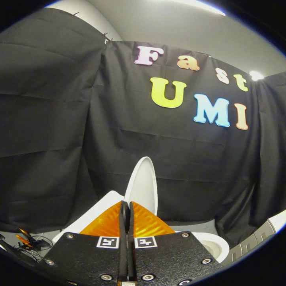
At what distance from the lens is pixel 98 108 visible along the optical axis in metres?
0.965

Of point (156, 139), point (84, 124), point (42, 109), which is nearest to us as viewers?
point (42, 109)

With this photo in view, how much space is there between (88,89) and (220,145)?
4.198ft

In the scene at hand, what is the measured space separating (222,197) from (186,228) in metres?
0.562

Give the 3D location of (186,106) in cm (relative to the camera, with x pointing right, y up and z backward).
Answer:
(39.1, 37.5, -107.7)

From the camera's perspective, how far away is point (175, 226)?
1.141 m

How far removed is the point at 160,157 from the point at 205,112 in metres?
0.626

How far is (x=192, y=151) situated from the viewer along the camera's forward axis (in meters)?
1.085

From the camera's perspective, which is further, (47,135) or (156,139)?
(156,139)

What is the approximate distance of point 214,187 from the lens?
1099mm

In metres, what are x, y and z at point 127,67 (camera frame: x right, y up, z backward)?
(-0.121, 0.800, -1.009)

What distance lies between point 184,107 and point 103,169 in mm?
930

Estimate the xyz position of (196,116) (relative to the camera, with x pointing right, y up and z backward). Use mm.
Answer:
(483, 268, -1077)

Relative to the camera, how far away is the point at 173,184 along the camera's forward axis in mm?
1106

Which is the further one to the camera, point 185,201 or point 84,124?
point 185,201

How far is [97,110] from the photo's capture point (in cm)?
96.1

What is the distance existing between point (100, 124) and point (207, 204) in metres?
1.384

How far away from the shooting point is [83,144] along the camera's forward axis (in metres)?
0.977

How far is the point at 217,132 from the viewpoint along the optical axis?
1.071 m

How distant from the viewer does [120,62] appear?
0.990m

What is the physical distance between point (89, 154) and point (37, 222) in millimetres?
784

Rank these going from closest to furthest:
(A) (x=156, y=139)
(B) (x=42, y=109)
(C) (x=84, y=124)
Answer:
(B) (x=42, y=109) → (C) (x=84, y=124) → (A) (x=156, y=139)
